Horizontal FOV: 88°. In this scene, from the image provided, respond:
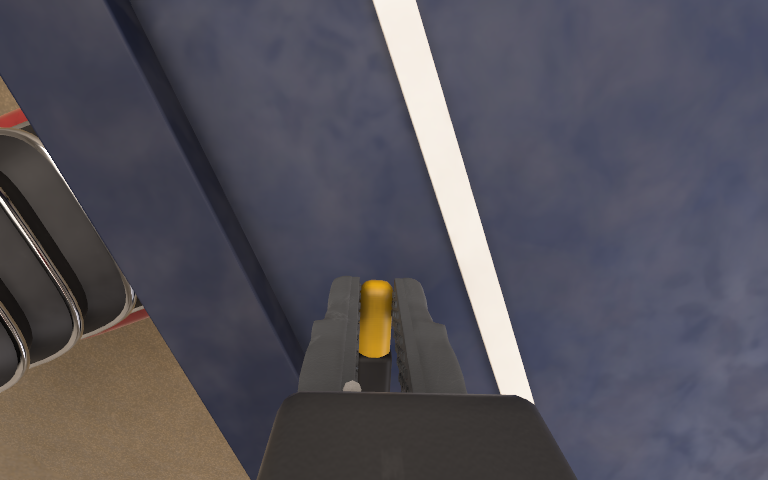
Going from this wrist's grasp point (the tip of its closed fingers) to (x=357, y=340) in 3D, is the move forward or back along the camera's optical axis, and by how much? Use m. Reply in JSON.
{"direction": "back", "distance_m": 0.047}

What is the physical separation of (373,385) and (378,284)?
47mm

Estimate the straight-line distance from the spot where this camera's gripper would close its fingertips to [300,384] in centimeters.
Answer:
7.3

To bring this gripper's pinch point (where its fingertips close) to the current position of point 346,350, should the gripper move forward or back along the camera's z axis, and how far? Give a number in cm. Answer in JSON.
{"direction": "back", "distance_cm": 5.4}

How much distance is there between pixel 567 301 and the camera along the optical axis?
0.253 m

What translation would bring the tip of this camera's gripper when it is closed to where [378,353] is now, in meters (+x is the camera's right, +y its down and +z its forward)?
(0.001, 0.025, 0.002)

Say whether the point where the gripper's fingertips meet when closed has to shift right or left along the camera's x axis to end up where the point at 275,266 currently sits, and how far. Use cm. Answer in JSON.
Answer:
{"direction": "left", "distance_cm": 6.1}

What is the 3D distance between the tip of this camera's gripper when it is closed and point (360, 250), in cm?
7.2

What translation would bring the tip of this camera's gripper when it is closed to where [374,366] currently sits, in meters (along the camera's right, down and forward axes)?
(-0.001, 0.031, 0.003)

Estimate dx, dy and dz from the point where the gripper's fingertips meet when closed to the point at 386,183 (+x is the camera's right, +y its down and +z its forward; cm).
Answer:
(0.5, -5.5, 5.8)

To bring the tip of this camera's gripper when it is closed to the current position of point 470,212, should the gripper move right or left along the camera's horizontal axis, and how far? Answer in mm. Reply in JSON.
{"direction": "right", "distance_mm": 53}

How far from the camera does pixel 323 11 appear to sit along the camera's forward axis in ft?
0.648

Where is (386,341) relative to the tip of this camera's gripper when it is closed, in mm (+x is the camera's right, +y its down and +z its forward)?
(4, 20, 2)

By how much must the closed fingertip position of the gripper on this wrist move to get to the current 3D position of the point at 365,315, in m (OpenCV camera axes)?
(-0.004, 0.008, -0.003)

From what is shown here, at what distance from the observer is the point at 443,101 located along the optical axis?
0.685ft

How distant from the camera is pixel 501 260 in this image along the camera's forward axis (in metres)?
0.242

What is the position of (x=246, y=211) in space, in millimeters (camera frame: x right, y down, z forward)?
(-78, -16, 226)

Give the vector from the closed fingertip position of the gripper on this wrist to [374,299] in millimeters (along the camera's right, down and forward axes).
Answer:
(-1, 1, -6)
